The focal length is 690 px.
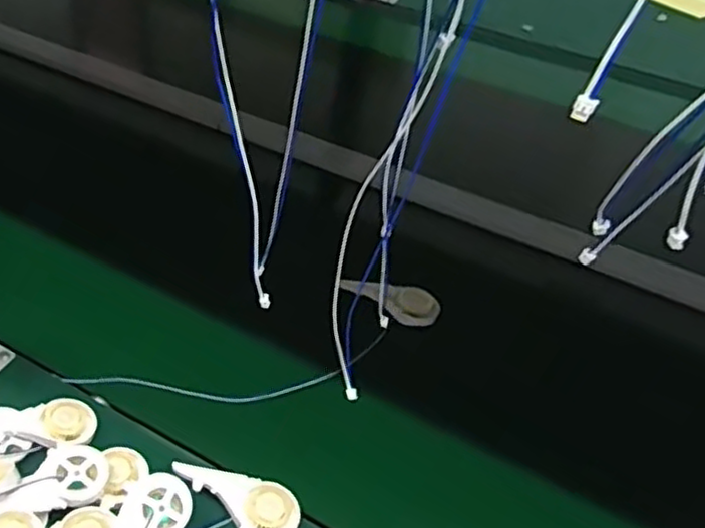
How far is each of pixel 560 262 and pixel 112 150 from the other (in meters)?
0.54

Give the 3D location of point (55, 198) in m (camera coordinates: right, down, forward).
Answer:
(-0.295, -0.066, 0.645)

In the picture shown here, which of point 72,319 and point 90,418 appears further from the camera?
point 72,319

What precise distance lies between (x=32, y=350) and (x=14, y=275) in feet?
0.23

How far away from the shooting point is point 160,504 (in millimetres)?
445

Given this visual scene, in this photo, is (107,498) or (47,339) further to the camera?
(47,339)

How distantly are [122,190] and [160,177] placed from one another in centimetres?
4.7

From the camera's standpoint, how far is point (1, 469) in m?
0.43

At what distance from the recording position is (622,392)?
0.84 meters

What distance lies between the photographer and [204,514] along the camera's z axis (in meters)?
0.46

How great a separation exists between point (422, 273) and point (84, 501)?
1.996 ft

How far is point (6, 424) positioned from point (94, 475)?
0.263 feet

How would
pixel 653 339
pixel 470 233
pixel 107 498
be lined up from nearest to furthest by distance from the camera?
1. pixel 107 498
2. pixel 653 339
3. pixel 470 233

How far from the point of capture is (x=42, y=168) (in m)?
0.62

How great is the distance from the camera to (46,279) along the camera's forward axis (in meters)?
0.57

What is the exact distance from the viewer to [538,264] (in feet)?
2.95

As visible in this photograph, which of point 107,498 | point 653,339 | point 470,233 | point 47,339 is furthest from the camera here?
point 470,233

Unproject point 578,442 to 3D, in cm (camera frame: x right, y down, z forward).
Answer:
(25.5, 21.3, 86.5)

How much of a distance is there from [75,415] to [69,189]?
0.27m

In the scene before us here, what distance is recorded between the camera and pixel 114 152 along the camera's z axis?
0.69m

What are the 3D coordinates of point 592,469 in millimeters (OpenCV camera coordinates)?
(265, 239, 846)

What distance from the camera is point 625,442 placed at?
837mm

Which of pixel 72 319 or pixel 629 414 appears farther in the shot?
pixel 629 414
